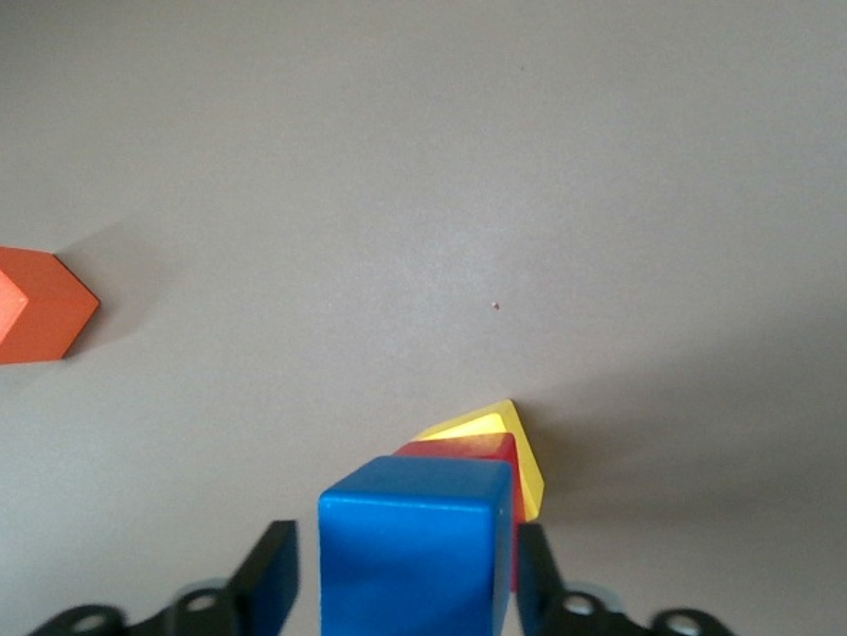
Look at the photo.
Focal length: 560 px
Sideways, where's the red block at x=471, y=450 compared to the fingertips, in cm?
2.1 centimeters right
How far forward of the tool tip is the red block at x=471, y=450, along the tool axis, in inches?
2.0 inches
